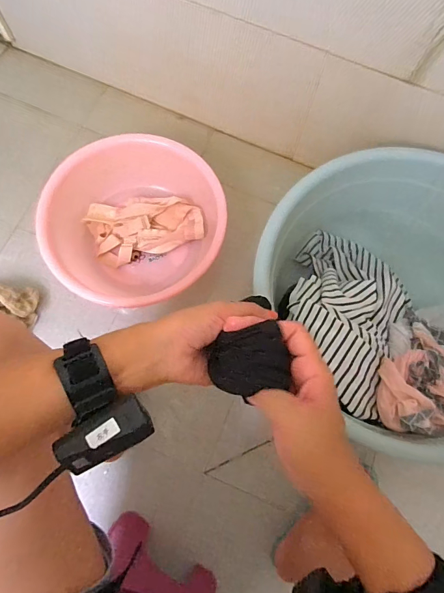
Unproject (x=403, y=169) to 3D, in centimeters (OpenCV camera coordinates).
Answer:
(33.7, -23.7, 69.2)

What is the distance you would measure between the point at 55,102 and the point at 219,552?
107.0 centimetres

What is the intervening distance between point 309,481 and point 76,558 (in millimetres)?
295

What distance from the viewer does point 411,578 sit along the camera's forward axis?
24.6 centimetres

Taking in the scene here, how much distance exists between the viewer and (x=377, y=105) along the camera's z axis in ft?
2.254

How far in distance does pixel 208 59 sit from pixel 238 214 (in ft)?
1.117

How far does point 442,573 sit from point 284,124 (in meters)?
0.800

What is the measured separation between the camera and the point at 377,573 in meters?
0.249

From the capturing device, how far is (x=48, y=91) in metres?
0.931

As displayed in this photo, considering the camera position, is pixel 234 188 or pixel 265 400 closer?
pixel 265 400

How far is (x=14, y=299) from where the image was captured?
74.0 cm

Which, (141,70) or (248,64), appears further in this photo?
(141,70)

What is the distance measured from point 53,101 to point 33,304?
0.534 meters

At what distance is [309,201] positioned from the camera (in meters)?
0.674

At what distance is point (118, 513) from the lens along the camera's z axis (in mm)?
699

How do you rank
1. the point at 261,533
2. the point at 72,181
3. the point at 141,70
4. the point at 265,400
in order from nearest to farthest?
1. the point at 265,400
2. the point at 261,533
3. the point at 72,181
4. the point at 141,70

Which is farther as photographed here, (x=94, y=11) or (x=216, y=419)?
(x=94, y=11)

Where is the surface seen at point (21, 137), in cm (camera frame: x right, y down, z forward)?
(-49.7, -39.4, 92.4)

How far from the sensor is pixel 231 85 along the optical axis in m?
0.820

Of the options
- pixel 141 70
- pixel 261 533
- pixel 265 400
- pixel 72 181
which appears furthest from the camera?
pixel 141 70

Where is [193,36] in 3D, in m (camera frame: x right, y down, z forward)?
(-0.060, -0.553, 0.794)

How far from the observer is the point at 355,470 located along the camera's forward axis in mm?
272

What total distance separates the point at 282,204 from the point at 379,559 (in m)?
0.512
